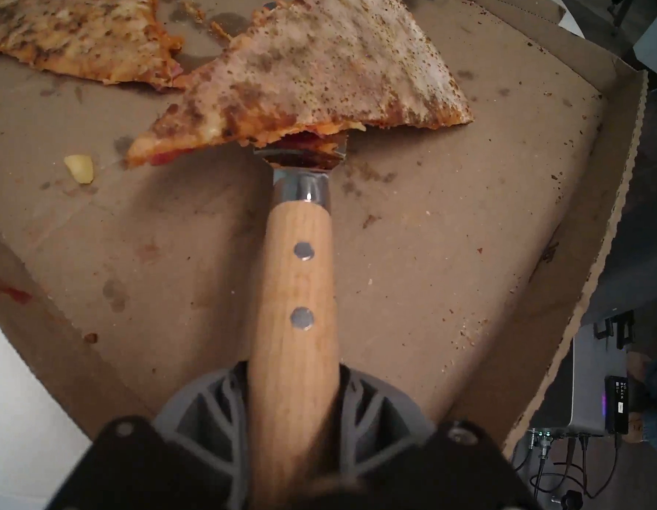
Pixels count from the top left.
nearest pick (the pizza slice seen at (327, 69), the wooden-handled server seen at (295, 309)): The wooden-handled server.
measured depth of the point at (94, 8): 216 mm.
how much farther the point at (15, 123) is than the point at (293, 297): 70 mm.
the point at (594, 385) vs the point at (283, 132) farther: The point at (594, 385).
range offset the point at (401, 82) behind the point at (173, 422): 109 mm.
